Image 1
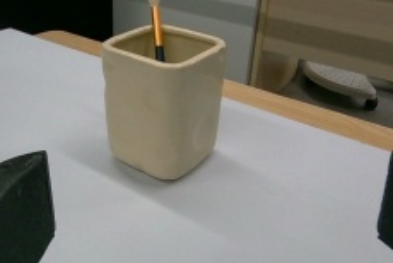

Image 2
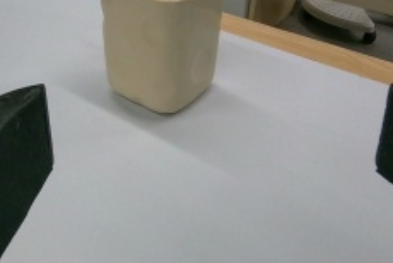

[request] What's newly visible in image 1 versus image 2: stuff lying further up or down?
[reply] up
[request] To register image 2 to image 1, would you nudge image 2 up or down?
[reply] down
